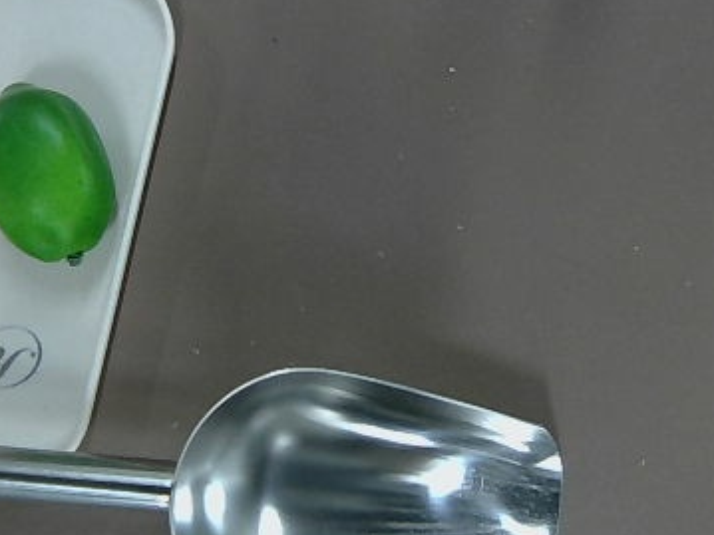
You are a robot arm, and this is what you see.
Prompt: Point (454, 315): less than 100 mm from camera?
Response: no

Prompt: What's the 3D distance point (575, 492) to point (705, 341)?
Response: 78 mm

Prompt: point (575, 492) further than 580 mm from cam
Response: no

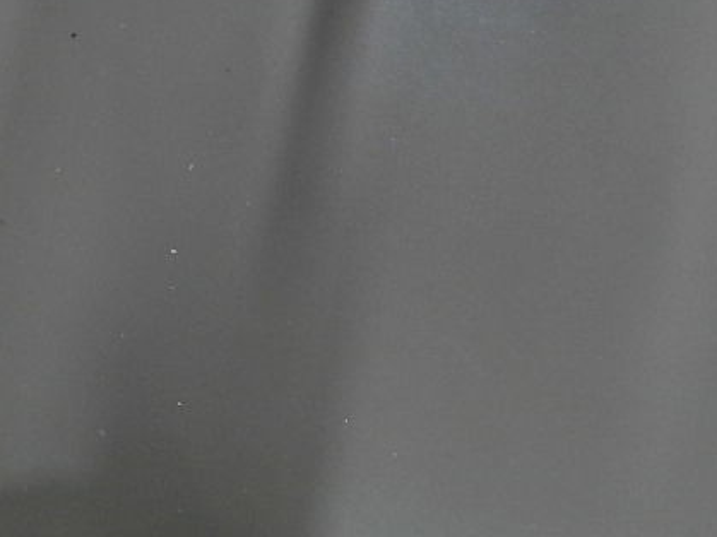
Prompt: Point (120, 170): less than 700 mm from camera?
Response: yes

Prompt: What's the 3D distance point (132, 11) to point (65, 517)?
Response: 217 mm

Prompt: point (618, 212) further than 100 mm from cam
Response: yes

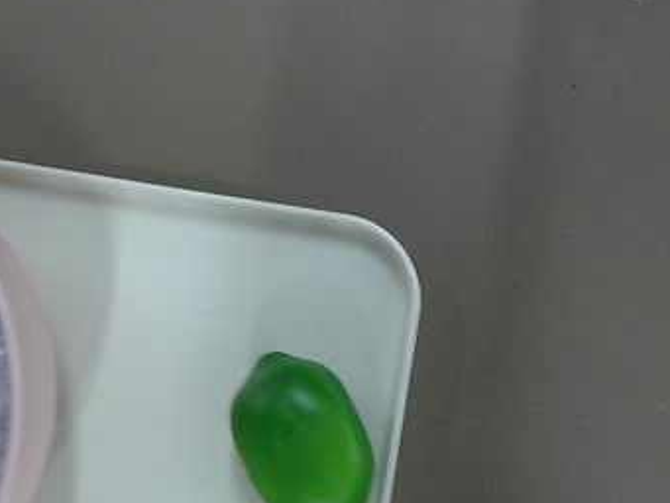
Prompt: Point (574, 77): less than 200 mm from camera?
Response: no

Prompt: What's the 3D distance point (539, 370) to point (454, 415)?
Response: 39 mm

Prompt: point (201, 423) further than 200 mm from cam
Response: yes

